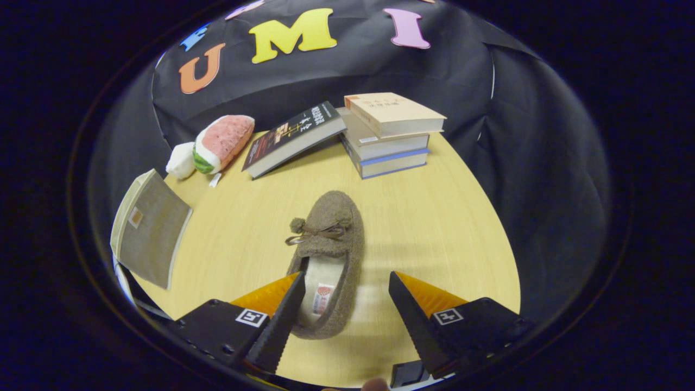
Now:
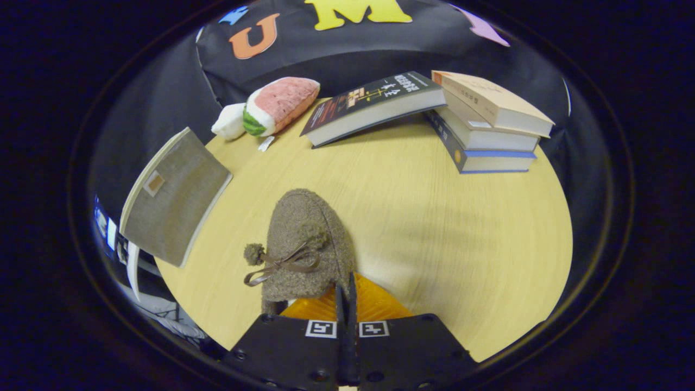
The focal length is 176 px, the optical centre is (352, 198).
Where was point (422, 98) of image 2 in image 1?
[327, 127]
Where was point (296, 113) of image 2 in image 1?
[236, 151]
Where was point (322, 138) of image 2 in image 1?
[258, 171]
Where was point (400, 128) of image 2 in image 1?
[319, 152]
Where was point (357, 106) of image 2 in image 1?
[281, 142]
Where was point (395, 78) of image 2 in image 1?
[312, 110]
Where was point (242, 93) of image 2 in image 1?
[187, 130]
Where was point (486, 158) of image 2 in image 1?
[381, 163]
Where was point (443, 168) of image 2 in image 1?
[349, 178]
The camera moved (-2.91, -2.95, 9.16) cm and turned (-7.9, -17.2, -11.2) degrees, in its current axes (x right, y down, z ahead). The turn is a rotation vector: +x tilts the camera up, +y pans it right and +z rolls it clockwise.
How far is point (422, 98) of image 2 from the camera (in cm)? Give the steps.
In image 1: (327, 127)
Lens distortion: too large to triangulate
Depth ≈ 22.2 cm
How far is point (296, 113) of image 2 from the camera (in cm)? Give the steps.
In image 1: (236, 151)
Lens distortion: too large to triangulate
Depth ≈ 40.8 cm
